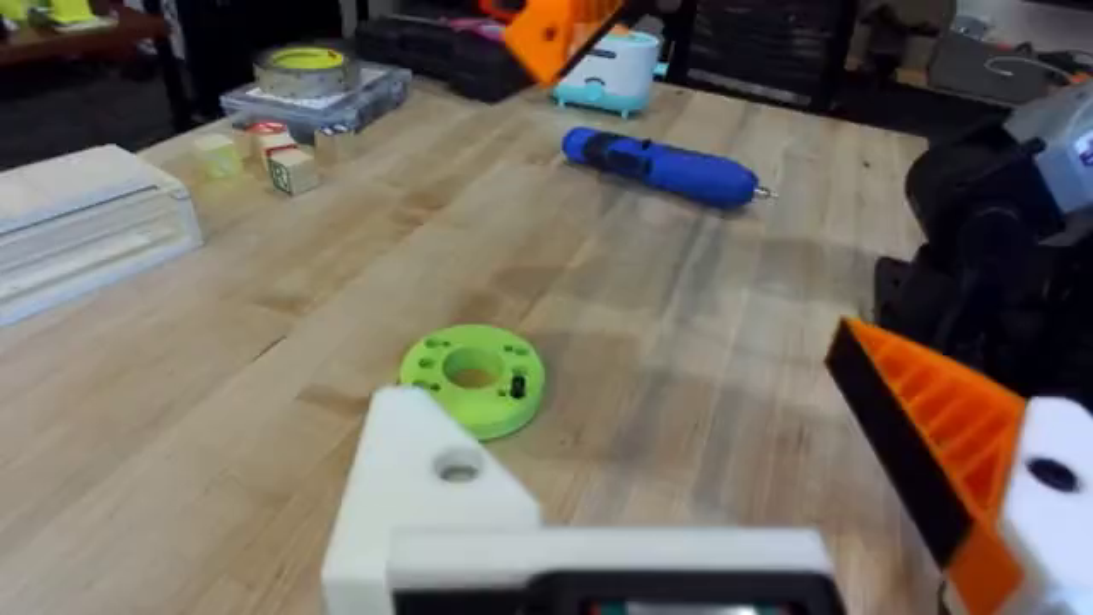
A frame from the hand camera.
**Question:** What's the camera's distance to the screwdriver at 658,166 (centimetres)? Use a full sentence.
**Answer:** The screwdriver at 658,166 is at a depth of 62.0 centimetres.

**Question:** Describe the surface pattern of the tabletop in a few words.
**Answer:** Wood grain in joined planks

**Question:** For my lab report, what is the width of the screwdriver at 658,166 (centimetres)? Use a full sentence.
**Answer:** A grasp on the screwdriver at 658,166 requires a jaw opening of about 4.3 centimetres.

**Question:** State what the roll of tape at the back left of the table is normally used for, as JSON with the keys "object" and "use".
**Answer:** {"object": "roll of tape", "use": "sticking or sealing things together"}

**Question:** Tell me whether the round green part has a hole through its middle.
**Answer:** Yes, the round green part has a hole in its centre.

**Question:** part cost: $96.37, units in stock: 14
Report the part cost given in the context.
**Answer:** $96.37

